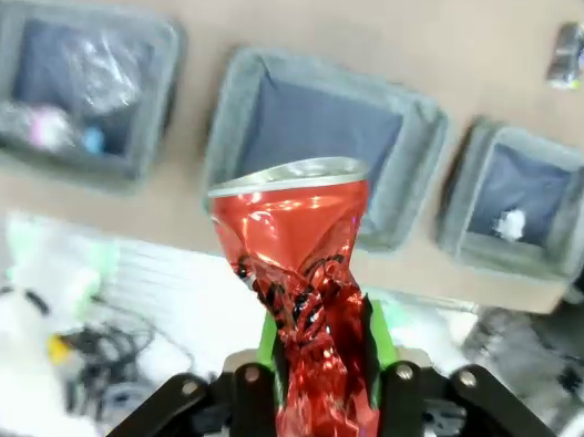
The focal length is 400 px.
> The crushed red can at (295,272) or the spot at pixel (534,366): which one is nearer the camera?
The crushed red can at (295,272) is closest.
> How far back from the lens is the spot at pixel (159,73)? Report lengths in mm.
The depth is 477 mm.
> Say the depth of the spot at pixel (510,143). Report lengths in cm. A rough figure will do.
Approximately 56 cm.
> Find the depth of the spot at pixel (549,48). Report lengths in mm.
The camera is 518 mm from the spot at pixel (549,48).
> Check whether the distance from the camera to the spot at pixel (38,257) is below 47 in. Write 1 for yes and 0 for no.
1
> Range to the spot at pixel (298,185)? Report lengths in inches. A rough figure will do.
The camera is 5 in from the spot at pixel (298,185).
